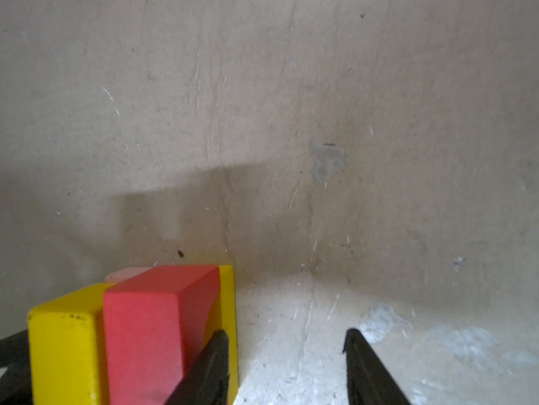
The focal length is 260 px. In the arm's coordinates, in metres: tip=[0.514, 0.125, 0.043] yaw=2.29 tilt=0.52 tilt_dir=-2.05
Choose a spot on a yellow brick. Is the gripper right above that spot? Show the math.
Yellow brick: at (64, 323)
Spot straight below the gripper: (294, 314)
Error right in the image ≈ -0.074 m
Error up in the image ≈ 0.009 m (measured in the arm's xy plane; from this camera angle, the point appears below the landing spot)
Image right, in the arm's axes = (cos(yaw), sin(yaw)) = (cos(2.29), sin(2.29)) = (-0.659, 0.752)
Image up, in the arm's axes = (-sin(yaw), cos(yaw)) = (-0.752, -0.659)
Move = error right * image right + error up * image up = -0.074 * (-0.659, 0.752) + 0.009 * (-0.752, -0.659) = (0.042, -0.062) m
Goal = tip + move = (0.514, 0.125) + (0.042, -0.062) = (0.556, 0.063) m
Distance to move = sqrt(0.042^2 + (-0.062)^2) = 0.075 m
Lined up (within 0.02 m)? 0.075 >= 0.02, so no
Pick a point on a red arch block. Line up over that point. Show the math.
Red arch block: at (157, 305)
Spot straight below the gripper: (294, 314)
Error right in the image ≈ -0.037 m
Error up in the image ≈ 0.018 m
Image right, in the arm's axes = (cos(yaw), sin(yaw)) = (cos(2.29), sin(2.29)) = (-0.659, 0.752)
Image up, in the arm's axes = (-sin(yaw), cos(yaw)) = (-0.752, -0.659)
Move = error right * image right + error up * image up = -0.037 * (-0.659, 0.752) + 0.018 * (-0.752, -0.659) = (0.011, -0.040) m
Goal = tip + move = (0.514, 0.125) + (0.011, -0.040) = (0.525, 0.085) m
Distance to move = sqrt(0.011^2 + (-0.040)^2) = 0.041 m
Lined up before the move (within 0.02 m)? 0.041 >= 0.02, so no
